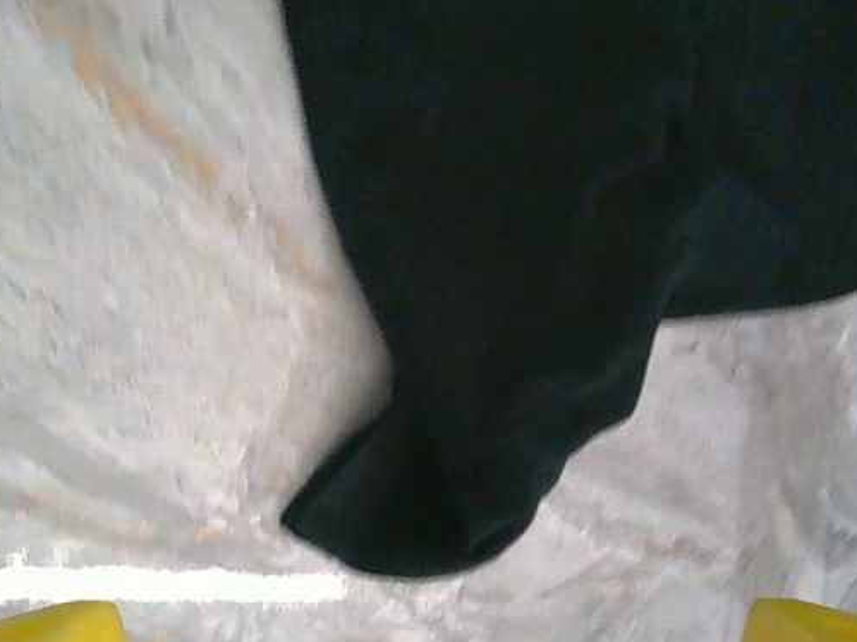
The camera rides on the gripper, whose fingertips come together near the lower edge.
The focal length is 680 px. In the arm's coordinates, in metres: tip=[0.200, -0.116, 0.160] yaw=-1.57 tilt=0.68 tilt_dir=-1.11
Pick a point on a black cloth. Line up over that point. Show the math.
Black cloth: pixel (564, 160)
Where the gripper would land: (154, 433)
Error right in the image ~ 0.162 m
Error up in the image ~ 0.095 m
Image right, in the arm's axes = (cos(yaw), sin(yaw)) = (cos(-1.57), sin(-1.57)) = (0.001, -1.000)
Image up, in the arm's axes = (-sin(yaw), cos(yaw)) = (1.000, 0.001)
Move = error right * image right + error up * image up = 0.162 * (0.001, -1.000) + 0.095 * (1.000, 0.001) = (0.095, -0.162) m
Goal = tip + move = (0.200, -0.116) + (0.095, -0.162) = (0.295, -0.278) m
Distance to move = sqrt(0.095**2 + (-0.162)**2) = 0.188 m
Lined up already (within 0.02 m)? 0.188 >= 0.02, so no
